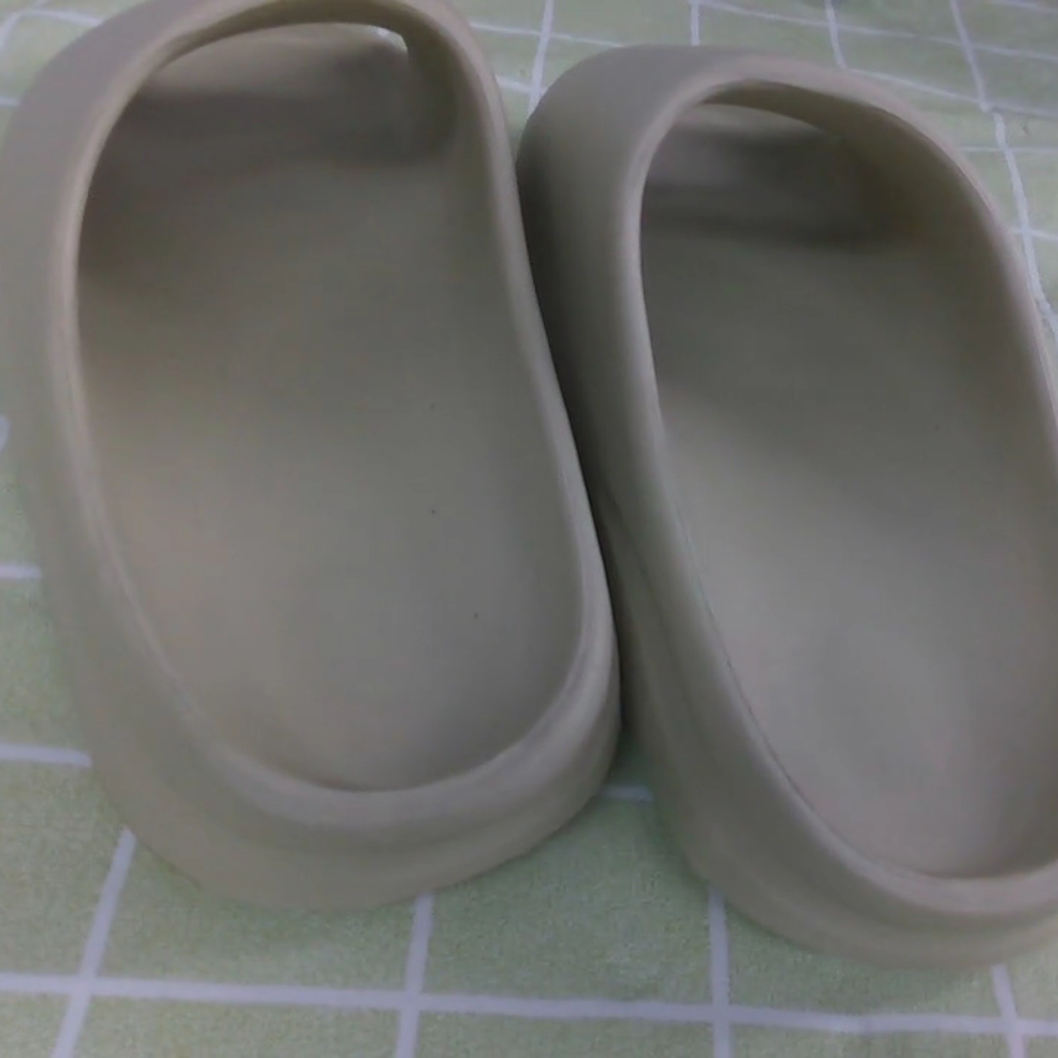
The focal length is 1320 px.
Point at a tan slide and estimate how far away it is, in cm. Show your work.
Position in the image: (304, 497)
Edge pixels: (26, 503), (558, 388)
Apparent size = √((558 − 26)² + (503 − 388)²) = 544 px
Real size ≈ 9.4 cm
Depth = focal length × real size / apparent size = 1320 × 9.4 / 544 = 22.8 cm
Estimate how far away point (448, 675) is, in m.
0.222
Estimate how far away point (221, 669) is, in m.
0.217
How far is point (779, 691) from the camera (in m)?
0.230
